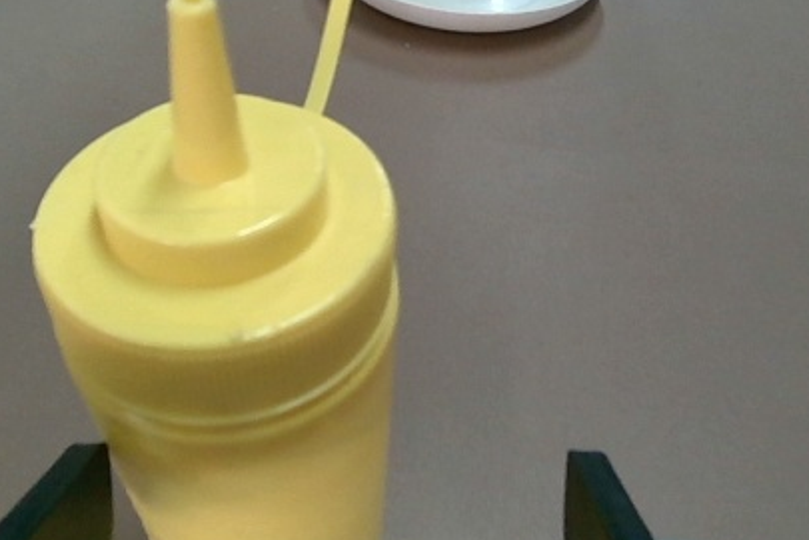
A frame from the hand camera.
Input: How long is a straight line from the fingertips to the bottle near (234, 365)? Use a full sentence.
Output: The bottle near (234, 365) sits 2.4 inches from the gripper's fingertips.
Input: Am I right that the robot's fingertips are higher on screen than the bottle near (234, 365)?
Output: No.
